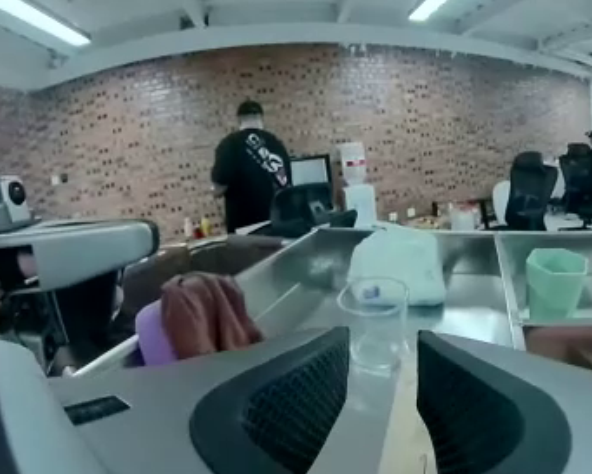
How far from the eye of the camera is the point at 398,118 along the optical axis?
127.54 inches

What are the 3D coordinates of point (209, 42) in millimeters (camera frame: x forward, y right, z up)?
(2887, -1249, 2362)

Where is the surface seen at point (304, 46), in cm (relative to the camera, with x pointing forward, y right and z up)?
(293.2, -2.8, 244.8)

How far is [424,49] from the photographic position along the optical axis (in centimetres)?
293.3

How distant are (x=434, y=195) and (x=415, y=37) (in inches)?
97.61

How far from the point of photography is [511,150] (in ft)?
11.314

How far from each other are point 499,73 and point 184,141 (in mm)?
5076

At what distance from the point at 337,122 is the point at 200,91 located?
179.8 centimetres

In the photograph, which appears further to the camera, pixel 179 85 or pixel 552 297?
pixel 179 85

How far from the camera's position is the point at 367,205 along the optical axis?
2.885m

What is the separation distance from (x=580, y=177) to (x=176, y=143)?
5.857 metres

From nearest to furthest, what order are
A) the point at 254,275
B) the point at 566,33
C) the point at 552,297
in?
1. the point at 552,297
2. the point at 254,275
3. the point at 566,33

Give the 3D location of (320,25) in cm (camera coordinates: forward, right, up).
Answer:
(283.2, 14.5, 276.0)

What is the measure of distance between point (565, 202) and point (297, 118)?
163.08 inches

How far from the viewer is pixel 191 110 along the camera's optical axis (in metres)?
3.134

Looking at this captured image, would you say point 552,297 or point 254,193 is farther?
point 254,193

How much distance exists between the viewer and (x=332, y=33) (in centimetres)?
286.6

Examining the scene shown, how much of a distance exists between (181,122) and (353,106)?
222.1 cm

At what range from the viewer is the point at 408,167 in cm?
345.3

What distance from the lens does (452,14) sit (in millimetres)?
2565

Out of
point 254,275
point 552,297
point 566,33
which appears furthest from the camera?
point 566,33

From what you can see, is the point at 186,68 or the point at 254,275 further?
the point at 186,68

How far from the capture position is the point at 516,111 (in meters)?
3.242
